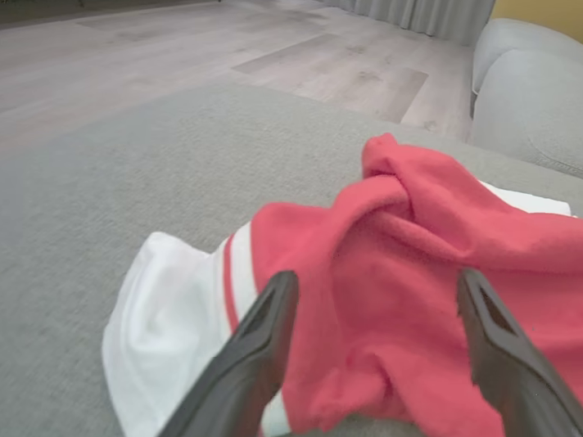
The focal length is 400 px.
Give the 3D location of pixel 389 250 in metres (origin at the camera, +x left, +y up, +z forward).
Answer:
(-0.048, -0.016, 0.191)

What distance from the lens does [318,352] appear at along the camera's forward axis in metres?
0.15

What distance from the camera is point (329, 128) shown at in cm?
41.1

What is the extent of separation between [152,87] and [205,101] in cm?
112.7

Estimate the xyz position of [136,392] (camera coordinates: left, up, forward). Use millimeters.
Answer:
(62, -70, 170)

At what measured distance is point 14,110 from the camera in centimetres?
120.7

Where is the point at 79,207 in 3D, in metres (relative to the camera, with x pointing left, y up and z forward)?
(0.128, 0.006, 0.276)

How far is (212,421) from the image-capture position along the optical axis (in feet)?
0.21

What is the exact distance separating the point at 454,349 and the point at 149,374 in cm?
13.6

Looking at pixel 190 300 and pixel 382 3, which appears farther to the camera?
pixel 382 3

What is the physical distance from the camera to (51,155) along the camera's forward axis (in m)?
0.33

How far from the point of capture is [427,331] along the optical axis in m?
0.18

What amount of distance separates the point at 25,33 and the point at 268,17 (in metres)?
1.44

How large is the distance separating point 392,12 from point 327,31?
1.14 meters

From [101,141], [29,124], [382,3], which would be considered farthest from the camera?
[382,3]

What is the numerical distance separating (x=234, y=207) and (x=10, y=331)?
0.13m

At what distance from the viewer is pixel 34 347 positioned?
7.74 inches

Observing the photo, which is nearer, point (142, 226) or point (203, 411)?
point (203, 411)

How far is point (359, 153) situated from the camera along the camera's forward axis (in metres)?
0.36

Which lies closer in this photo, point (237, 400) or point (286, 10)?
point (237, 400)

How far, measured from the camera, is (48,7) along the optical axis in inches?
82.59

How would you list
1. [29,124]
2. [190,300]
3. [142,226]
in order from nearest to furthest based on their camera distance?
[190,300] < [142,226] < [29,124]

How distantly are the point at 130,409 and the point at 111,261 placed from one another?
0.09 meters
